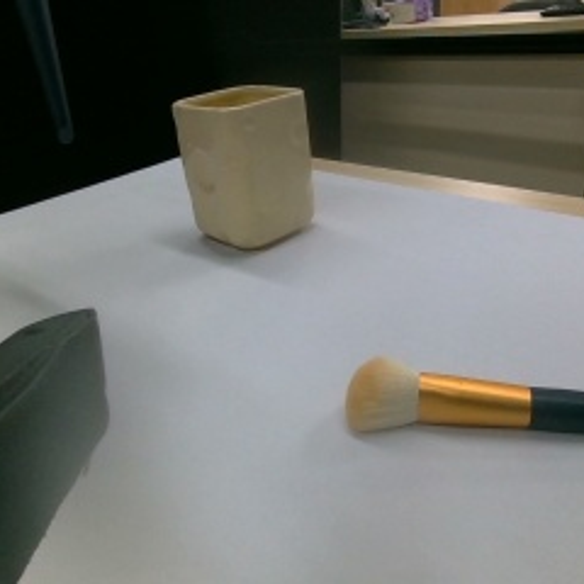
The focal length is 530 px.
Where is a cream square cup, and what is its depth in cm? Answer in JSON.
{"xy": [239, 125], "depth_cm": 35.7}
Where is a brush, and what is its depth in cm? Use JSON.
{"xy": [397, 395], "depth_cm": 22.0}
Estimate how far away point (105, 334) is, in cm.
32.0
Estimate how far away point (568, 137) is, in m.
1.377
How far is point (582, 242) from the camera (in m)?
0.369
